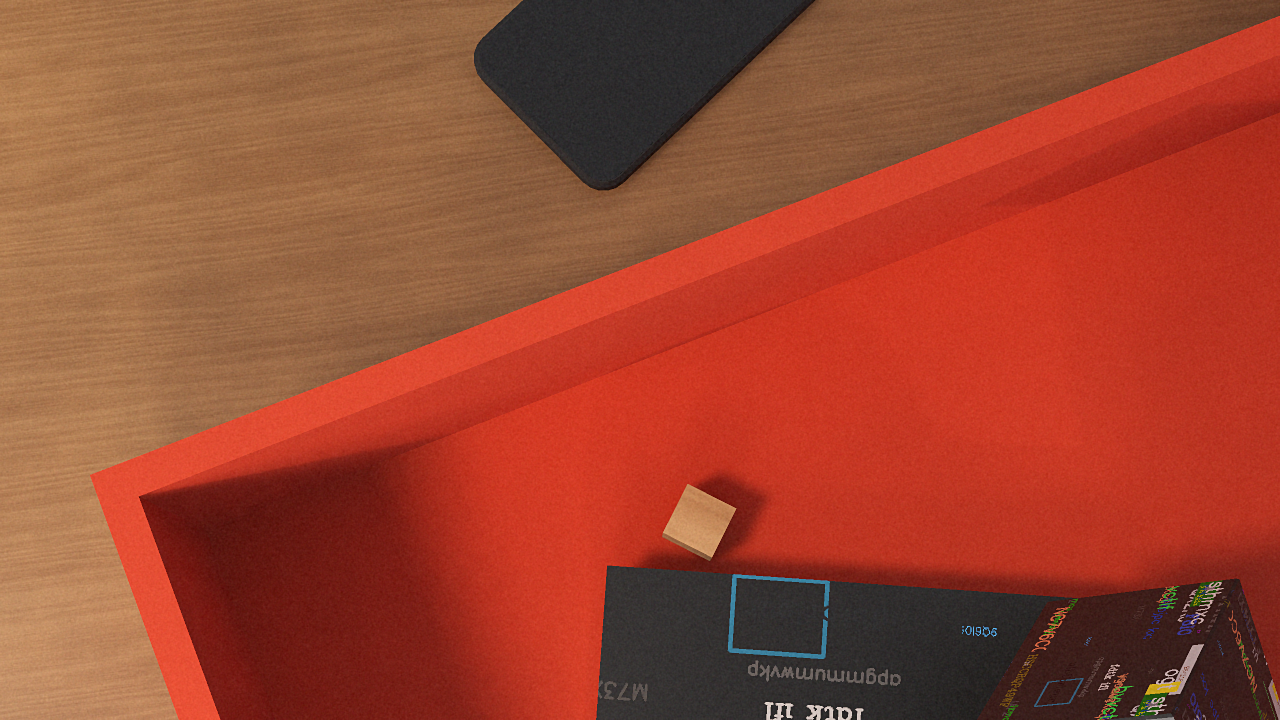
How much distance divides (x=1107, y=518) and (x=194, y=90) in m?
0.34

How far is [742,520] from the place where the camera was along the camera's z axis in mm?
814

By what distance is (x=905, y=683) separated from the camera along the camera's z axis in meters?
0.79

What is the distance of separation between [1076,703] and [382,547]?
0.24 m

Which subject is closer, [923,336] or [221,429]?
[221,429]

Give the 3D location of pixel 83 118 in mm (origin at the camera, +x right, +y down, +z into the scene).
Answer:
(-190, -82, 835)

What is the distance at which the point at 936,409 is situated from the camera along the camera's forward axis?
32.30 inches

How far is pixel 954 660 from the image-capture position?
2.582ft

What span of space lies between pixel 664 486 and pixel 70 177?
0.23 metres

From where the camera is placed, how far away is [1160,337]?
32.48 inches

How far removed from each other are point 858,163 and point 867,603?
153 mm

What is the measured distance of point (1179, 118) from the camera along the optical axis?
763mm

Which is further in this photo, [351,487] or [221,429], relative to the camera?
[351,487]

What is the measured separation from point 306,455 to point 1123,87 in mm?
267

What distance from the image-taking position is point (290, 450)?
72.1 cm

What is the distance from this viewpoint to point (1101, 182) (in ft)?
2.73

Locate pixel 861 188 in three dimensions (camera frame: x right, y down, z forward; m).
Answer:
(0.064, -0.050, 0.712)

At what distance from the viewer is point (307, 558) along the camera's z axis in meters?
0.81

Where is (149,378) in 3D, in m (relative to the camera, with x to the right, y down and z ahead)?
(-0.165, 0.006, 0.822)

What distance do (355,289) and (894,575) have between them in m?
0.20
